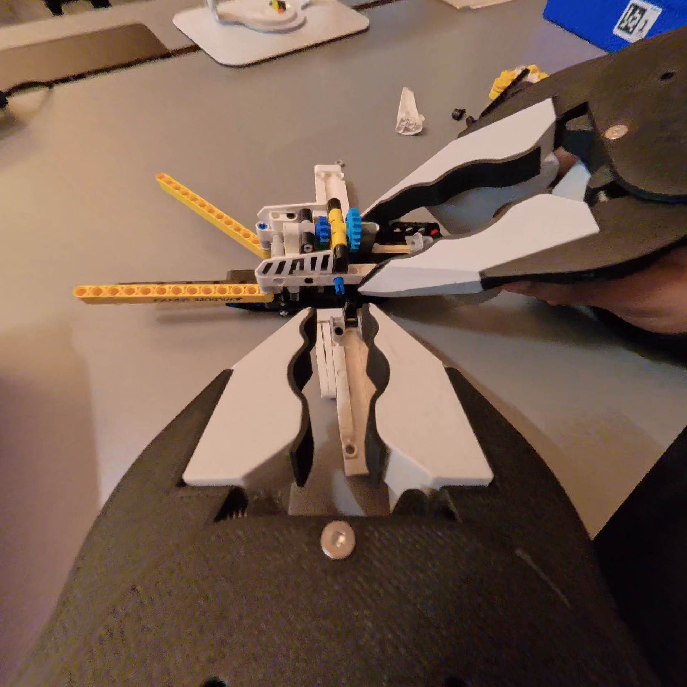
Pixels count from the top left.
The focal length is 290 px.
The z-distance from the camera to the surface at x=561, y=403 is 7 inches.
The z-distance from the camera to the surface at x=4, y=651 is 5 inches.
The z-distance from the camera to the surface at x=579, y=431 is 7 inches.
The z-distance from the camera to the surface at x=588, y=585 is 2 inches.
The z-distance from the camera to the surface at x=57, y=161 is 10 inches.
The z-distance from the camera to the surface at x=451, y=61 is 14 inches.
